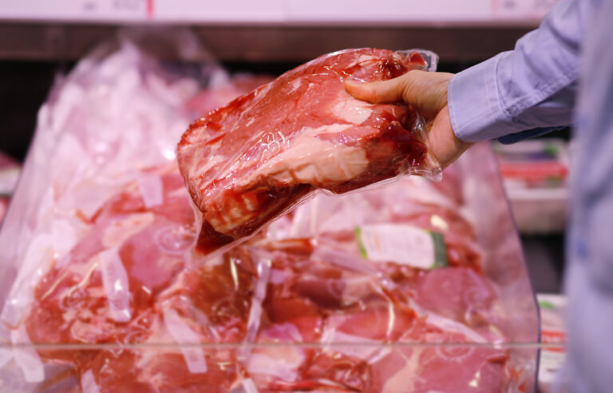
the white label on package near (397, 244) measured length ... 10.2cm
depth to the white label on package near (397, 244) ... 103.9cm
